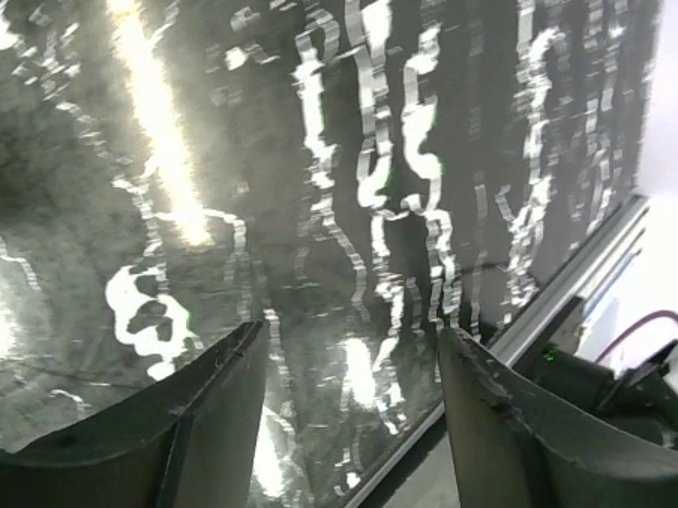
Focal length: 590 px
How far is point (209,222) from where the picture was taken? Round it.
22 centimeters
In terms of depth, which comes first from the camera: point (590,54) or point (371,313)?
point (371,313)
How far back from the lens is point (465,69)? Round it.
32 centimeters
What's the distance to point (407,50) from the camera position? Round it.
28 centimeters
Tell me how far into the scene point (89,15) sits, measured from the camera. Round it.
17 centimeters
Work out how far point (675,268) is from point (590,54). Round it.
40 centimeters
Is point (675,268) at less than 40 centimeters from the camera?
no
